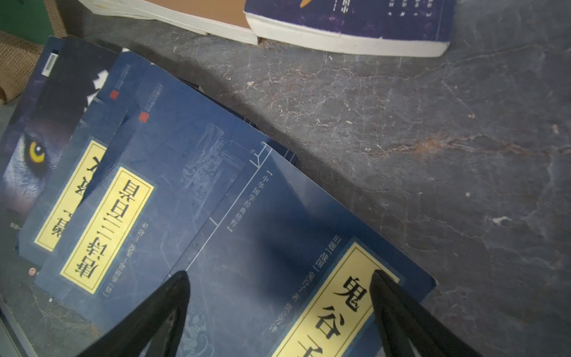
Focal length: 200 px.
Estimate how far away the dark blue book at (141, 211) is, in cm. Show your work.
True size ~ 18.3 cm
Endpoints: (77, 311), (212, 101)
Size in the image = sqrt((212 - 77)**2 + (311 - 101)**2) = 250 px
Distance from the camera = focal length * true size / size in the image = 200 * 18.3 / 250 = 14.6 cm
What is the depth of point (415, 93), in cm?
14.4
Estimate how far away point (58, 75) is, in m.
0.195
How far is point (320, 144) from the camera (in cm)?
15.8
